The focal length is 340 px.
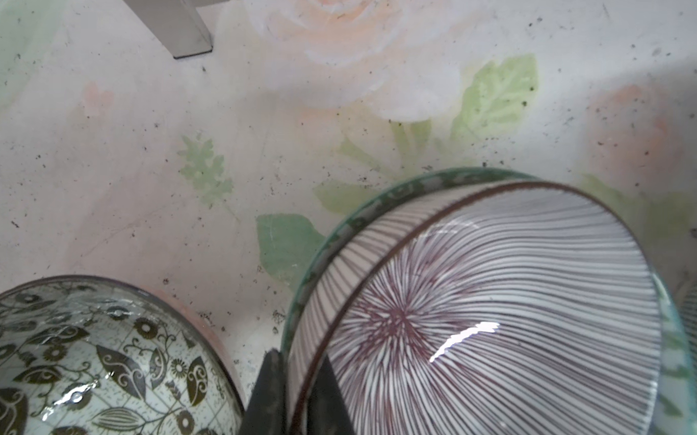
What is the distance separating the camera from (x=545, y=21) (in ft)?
0.566

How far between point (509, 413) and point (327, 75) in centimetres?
14.4

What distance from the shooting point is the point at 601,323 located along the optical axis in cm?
12.5

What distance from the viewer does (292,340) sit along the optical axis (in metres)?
0.099

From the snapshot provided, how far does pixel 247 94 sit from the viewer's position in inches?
6.28

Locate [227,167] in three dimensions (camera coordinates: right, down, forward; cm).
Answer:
(-6.0, -2.3, 16.0)

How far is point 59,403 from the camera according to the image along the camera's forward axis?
5.49 inches

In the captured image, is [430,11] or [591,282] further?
[430,11]

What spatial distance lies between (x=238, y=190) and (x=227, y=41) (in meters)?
0.071

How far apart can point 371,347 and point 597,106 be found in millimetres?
149

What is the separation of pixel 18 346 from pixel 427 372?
0.155m

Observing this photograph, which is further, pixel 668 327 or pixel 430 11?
pixel 430 11

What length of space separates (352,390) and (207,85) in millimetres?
140

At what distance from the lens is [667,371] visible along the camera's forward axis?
0.119m

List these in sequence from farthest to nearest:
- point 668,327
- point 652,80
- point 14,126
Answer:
point 652,80, point 14,126, point 668,327

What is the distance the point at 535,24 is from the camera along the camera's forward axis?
17.2cm

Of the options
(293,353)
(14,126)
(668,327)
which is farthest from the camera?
(14,126)

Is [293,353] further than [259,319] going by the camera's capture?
No

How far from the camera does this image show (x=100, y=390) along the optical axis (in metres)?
0.147

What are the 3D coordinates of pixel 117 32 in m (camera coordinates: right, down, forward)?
(-0.119, -0.089, 0.152)

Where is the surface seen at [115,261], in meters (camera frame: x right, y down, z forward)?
(-0.114, 0.020, 0.156)

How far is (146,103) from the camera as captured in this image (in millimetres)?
155

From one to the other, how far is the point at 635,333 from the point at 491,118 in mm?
93
